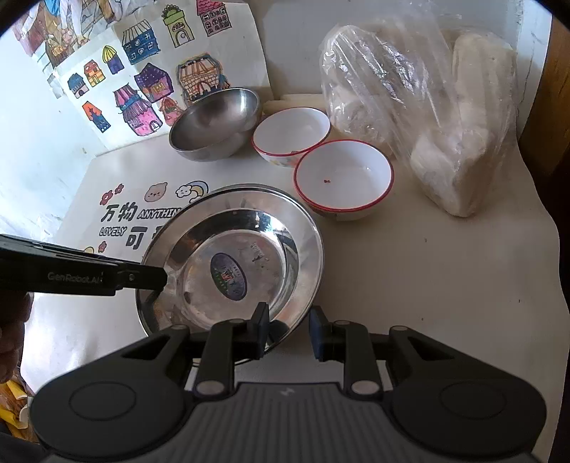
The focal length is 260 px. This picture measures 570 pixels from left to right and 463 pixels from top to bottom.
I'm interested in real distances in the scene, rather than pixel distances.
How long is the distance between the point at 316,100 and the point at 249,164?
0.121m

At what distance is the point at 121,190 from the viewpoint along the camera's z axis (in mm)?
356

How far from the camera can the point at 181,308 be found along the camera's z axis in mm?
177

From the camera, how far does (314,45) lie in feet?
0.826

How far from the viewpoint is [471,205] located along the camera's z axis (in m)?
0.190

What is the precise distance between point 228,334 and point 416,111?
198 millimetres

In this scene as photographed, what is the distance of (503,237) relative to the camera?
19.1 centimetres

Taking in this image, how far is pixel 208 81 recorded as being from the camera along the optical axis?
0.308 m

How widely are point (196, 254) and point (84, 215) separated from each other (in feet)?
1.095

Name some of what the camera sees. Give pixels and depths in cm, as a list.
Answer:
- blue sticker (228, 277): 19.0 cm
- steel bowl (215, 123): 31.4 cm

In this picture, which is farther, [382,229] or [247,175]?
[247,175]

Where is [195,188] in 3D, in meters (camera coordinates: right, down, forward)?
(-0.118, -0.074, 0.310)

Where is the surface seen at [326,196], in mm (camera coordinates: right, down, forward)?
(36, -50, 253)

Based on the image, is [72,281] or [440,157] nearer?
[72,281]

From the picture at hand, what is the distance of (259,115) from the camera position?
0.923 ft

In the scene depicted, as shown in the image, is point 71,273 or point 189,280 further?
point 189,280

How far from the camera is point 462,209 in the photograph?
0.193 meters

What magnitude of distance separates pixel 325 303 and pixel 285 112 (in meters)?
0.223
